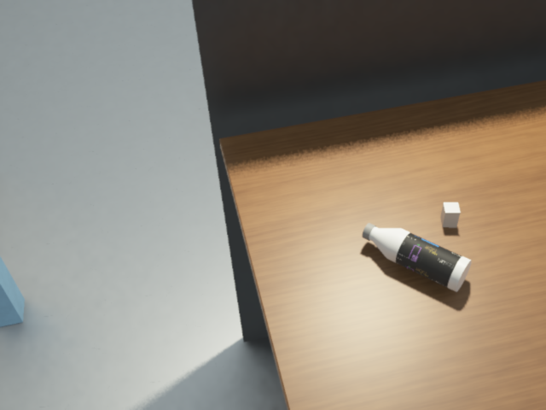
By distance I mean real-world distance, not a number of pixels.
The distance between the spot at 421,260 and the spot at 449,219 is 14.0 cm.
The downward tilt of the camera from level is 46°.
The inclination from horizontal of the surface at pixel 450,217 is 89°.
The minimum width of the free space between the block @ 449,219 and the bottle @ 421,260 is 8.0 cm.
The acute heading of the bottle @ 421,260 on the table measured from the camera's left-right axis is 36°.
